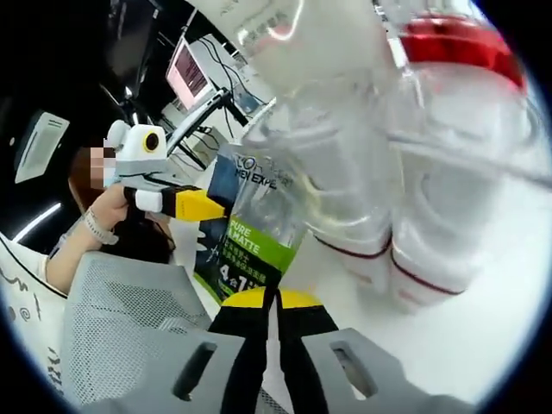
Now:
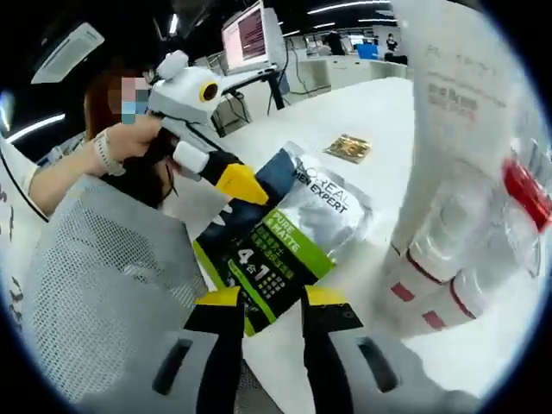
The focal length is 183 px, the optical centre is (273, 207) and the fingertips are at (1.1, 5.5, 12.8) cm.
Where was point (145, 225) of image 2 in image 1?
[150, 279]
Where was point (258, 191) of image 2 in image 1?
[211, 206]
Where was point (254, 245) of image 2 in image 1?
[227, 259]
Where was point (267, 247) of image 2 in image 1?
[235, 257]
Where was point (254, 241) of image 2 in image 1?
[226, 256]
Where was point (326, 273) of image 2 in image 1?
[290, 264]
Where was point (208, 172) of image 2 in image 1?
[167, 208]
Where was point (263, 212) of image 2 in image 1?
[225, 224]
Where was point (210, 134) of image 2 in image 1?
[172, 176]
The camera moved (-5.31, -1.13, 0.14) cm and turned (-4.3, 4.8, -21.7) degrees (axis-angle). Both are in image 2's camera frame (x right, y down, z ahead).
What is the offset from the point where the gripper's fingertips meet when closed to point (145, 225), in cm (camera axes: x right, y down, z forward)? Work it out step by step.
In image 1: (150, 279)
Lens distortion: too large to triangulate
Depth by eye ≈ 19.5 cm
Right of the camera ≈ -16.7 cm
Down from the camera ≈ 2.4 cm
From the fingertips = (right, down, depth) − fingertips = (-16.7, 2.4, 19.5) − (1.1, 5.5, 12.8) = (-17.8, -3.1, 6.7) cm
Between the fingers? no
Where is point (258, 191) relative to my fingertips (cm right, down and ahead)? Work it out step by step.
In image 1: (211, 206)
Lens distortion: small
Corrected for the turn = (211, 206) rotated by (4.3, -4.8, 21.7) degrees = (201, 166)
Shift in x = 201 − 258 = -57 px
Pixels from centre = 201 − 273 = -72 px
Depth = (focal length × move right − pixels from centre × move ahead) ÷ shift = (183 × (-5.31) − (-72) × 0.14) ÷ (-57) = (-971.73 − (-10.08)) ÷ (-57) = -961.65 ÷ (-57) = 16.9 cm
Right of the camera = (x − centre x) × depth ÷ focal length = (258 − 273) × 16.9 ÷ 183 = -1.4 cm
Down from the camera = (y − centre y) × depth ÷ focal length = (191 − 207) × 16.9 ÷ 183 = -1.5 cm
From the fingertips = (right, down, depth) − fingertips = (-1.4, -1.5, 16.9) − (1.1, 5.5, 12.8) = (-2.5, -7.0, 4.1) cm
Between the fingers? no
